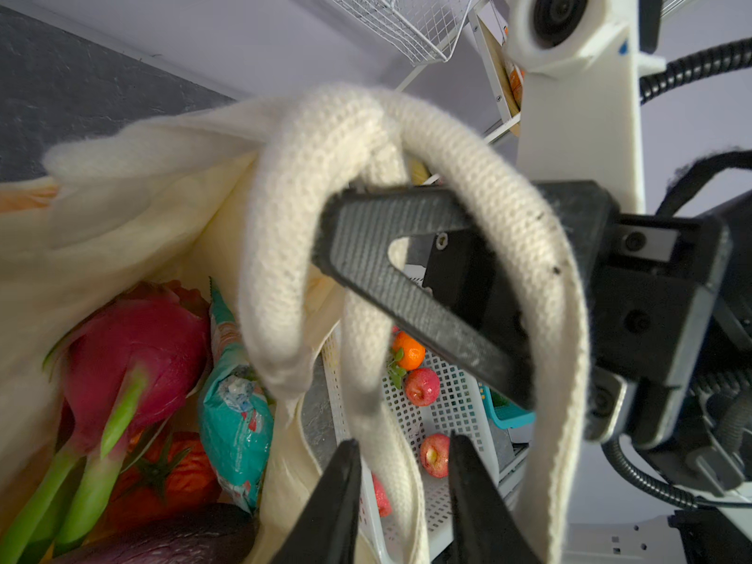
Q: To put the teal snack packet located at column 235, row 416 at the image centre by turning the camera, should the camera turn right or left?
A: left
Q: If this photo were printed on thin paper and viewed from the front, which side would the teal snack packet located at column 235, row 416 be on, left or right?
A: left
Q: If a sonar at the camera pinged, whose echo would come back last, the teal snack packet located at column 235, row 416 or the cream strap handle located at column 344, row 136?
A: the teal snack packet
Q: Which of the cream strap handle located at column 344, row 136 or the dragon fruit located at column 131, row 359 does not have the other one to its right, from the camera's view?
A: the cream strap handle
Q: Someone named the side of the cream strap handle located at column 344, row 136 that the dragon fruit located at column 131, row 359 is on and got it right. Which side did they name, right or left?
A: left
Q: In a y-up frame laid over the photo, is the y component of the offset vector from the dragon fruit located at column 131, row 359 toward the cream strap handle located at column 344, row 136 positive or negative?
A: positive
